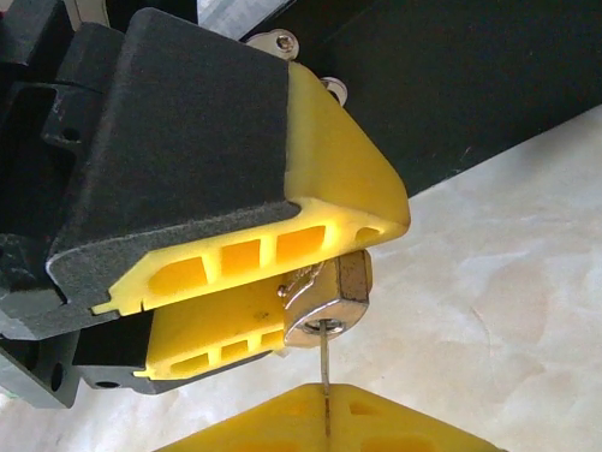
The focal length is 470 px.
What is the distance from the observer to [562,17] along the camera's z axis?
127 mm

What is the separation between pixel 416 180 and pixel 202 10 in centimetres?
12.0

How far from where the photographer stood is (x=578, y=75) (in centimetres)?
13.9

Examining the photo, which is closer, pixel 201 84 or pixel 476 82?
pixel 201 84

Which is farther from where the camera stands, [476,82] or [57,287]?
[476,82]

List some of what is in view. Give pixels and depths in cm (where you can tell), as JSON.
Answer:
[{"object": "key", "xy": [325, 368]}, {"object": "padlock", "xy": [337, 298], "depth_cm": 9.5}]

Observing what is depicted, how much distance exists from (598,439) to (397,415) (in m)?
0.057

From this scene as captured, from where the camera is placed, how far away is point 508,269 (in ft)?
0.445

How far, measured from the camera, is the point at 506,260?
138 mm

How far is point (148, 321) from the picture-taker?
4.63 inches

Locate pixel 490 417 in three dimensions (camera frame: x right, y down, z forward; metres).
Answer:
(0.048, 0.048, 0.116)

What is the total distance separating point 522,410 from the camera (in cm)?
11.2

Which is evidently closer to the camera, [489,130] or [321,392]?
[321,392]

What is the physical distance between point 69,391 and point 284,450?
7.2cm

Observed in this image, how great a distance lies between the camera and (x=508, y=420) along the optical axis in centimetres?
11.3

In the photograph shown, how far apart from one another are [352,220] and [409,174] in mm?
90

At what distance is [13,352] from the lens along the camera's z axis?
0.299 ft

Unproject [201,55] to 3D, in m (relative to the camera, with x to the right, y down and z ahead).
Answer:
(-0.019, -0.033, 0.094)
